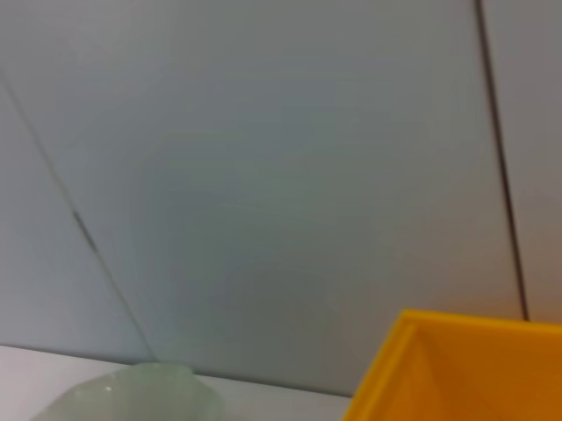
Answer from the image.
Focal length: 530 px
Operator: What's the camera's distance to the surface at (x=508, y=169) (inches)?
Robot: 12.1 in
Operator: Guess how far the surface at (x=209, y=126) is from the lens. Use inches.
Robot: 15.6 in
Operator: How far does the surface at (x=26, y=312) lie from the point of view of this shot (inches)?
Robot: 27.2 in
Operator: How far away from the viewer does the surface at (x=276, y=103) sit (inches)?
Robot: 14.1 in
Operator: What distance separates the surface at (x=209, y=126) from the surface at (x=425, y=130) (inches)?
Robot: 6.4 in
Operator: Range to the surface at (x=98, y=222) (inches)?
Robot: 20.6 in
